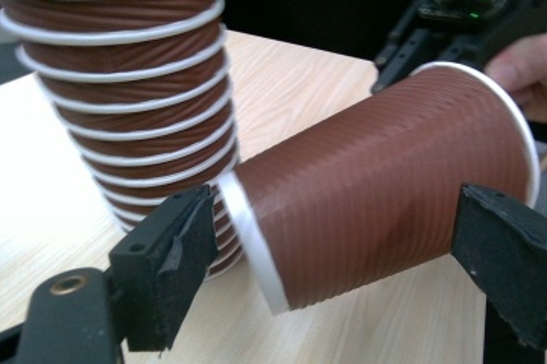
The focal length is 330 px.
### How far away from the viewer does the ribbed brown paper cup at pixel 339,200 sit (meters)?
0.125

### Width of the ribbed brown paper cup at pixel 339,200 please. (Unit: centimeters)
7.4

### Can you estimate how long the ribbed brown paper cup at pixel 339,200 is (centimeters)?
12.0

